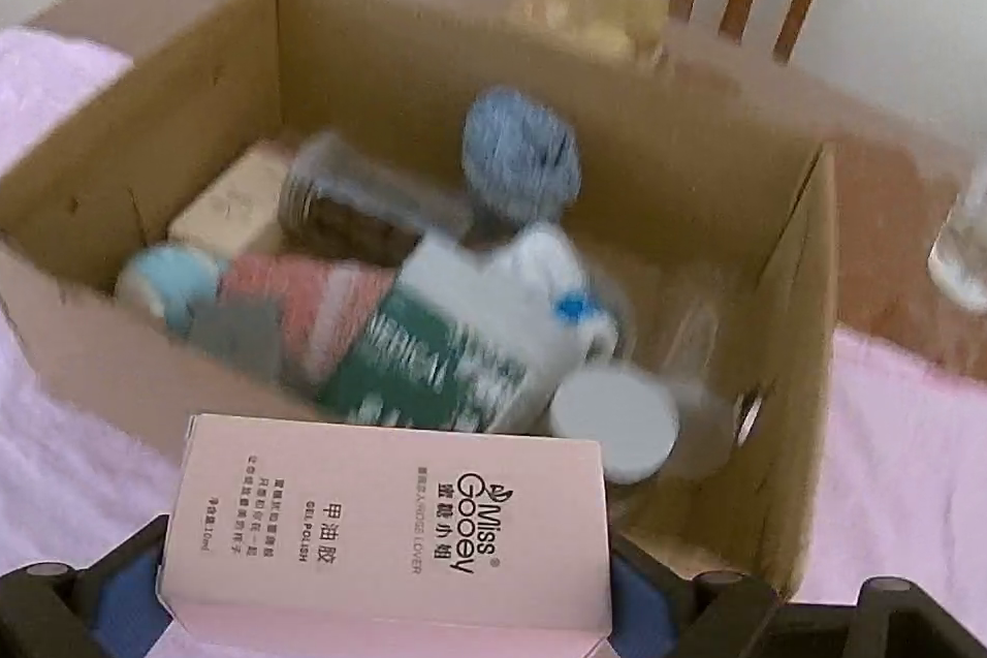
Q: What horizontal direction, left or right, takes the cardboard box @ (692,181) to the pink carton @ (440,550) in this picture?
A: Left.
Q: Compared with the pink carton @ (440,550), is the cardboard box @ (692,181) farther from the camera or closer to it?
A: Farther.
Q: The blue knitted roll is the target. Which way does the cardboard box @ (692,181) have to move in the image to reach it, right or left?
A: Left.
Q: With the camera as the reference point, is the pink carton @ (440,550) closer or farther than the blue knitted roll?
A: Closer.
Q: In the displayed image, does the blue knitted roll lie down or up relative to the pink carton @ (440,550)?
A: Up.
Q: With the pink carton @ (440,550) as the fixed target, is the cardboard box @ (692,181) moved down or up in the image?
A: Down.
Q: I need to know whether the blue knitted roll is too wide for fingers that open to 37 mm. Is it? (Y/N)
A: Y.
